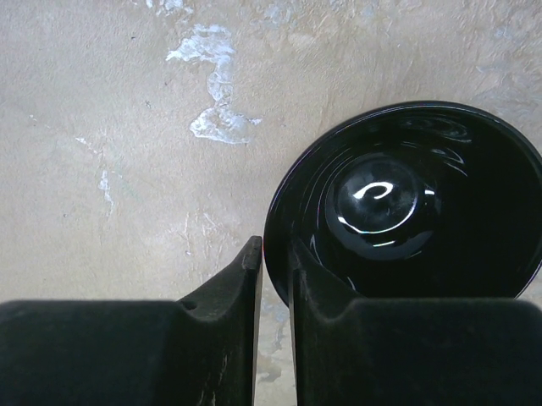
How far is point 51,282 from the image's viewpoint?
0.748 feet

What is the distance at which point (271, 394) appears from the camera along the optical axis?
0.262m

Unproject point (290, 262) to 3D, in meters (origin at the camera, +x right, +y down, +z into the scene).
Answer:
(0.005, 0.018, 0.111)

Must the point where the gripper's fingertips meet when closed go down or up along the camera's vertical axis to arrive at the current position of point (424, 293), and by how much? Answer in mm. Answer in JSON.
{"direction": "down", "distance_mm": 25}

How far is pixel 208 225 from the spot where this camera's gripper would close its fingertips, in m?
0.066

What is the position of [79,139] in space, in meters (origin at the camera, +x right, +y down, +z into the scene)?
(-0.110, -0.038, 0.184)

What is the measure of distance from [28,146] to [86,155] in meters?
0.034

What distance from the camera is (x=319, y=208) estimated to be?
0.160 meters

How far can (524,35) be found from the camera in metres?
0.150

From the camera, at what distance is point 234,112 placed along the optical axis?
17.2 centimetres

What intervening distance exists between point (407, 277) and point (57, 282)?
22.7cm

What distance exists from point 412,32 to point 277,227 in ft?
0.359

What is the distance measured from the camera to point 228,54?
0.528ft

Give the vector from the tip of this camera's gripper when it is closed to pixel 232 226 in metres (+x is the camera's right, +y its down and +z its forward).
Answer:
(-0.025, -0.005, 0.051)

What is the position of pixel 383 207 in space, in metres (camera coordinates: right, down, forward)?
(0.053, 0.000, 0.165)

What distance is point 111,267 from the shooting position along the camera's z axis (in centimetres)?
21.9

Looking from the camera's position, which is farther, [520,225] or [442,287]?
[442,287]

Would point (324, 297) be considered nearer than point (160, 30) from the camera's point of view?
Yes

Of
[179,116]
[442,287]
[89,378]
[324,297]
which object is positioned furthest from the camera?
[179,116]

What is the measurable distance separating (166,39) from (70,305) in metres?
0.159

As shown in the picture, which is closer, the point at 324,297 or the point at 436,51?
the point at 324,297

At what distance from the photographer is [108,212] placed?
20.2 cm

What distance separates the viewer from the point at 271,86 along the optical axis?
166 millimetres

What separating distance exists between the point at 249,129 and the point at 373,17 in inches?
3.09

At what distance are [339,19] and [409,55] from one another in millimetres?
37

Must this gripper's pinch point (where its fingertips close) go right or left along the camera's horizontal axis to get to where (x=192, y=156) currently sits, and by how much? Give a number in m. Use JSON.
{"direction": "left", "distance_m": 0.045}

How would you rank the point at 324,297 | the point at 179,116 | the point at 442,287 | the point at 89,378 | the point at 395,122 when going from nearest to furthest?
the point at 89,378 < the point at 324,297 < the point at 395,122 < the point at 442,287 < the point at 179,116
